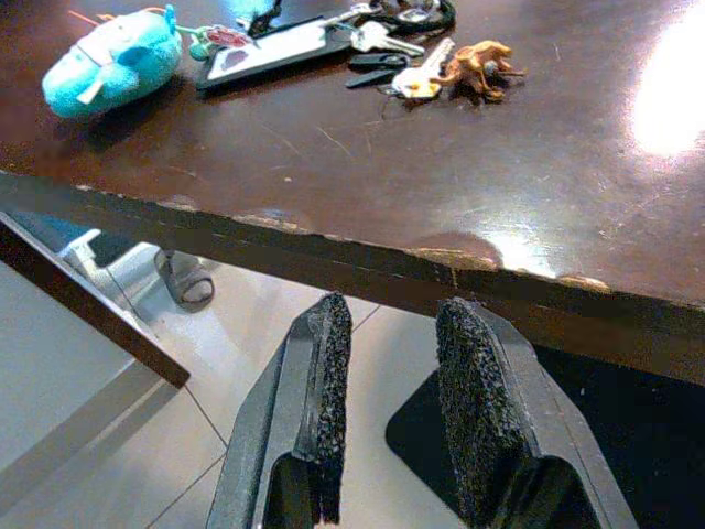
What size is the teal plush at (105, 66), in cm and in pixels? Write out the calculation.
Physical span ≈ 9.2 cm
Endpoints: (43, 91), (180, 36)
Span in pixels = √((180 − 43)² + (91 − 36)²) = 148 px
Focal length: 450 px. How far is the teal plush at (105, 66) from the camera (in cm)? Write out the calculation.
Distance from the camera = focal length × physical span ÷ span in pixels = 450 × 9.2 ÷ 148 = 28.0 cm
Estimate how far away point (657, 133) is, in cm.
16.3
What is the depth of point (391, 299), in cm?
18.7
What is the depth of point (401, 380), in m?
0.889
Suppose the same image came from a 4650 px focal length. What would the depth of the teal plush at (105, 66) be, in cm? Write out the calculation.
Distance from the camera = focal length × physical span ÷ span in pixels = 4650 × 9.2 ÷ 148 = 289.1 cm
